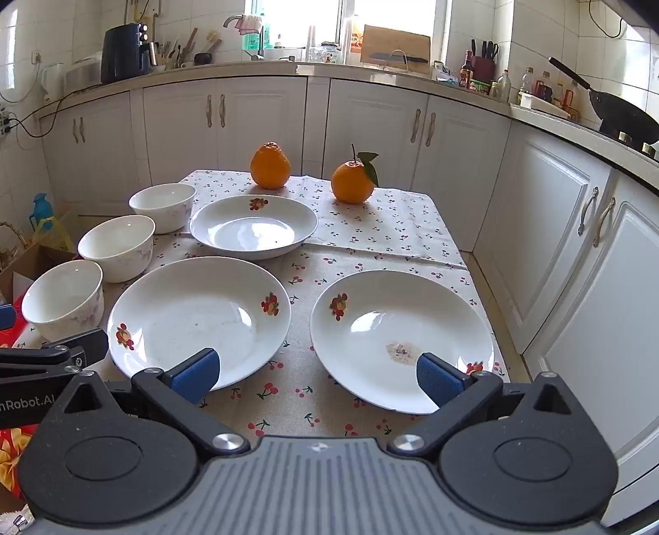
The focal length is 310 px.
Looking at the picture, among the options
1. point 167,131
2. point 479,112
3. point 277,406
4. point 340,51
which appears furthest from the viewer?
point 340,51

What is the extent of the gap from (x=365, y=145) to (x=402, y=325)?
1.01m

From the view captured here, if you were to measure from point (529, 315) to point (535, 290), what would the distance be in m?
0.08

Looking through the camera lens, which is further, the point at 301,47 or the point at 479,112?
the point at 301,47

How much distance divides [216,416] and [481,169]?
51.89 inches

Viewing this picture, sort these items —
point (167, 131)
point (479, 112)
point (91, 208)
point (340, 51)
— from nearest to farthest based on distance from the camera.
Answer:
1. point (479, 112)
2. point (167, 131)
3. point (340, 51)
4. point (91, 208)

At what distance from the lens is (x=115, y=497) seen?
0.03 metres

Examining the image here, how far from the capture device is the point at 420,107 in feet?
3.29

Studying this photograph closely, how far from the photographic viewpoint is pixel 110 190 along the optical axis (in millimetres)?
1328

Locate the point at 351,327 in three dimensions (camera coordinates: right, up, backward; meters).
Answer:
(0.033, -0.046, -0.313)

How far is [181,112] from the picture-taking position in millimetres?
1079

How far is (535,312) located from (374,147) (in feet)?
2.83

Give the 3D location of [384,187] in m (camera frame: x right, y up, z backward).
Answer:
(0.274, 0.403, -1.235)

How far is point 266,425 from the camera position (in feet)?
0.72

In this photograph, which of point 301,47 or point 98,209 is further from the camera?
point 98,209

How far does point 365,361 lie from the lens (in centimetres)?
28.1

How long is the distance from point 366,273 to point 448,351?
4.90 inches

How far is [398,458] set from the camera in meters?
0.05

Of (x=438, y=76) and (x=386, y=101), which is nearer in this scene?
(x=386, y=101)

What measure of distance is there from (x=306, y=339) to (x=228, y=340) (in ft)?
0.25

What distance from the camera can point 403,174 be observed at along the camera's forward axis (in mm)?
1192

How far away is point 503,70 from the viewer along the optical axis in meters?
1.02

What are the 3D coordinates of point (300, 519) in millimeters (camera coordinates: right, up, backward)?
(-3, -37, -37)
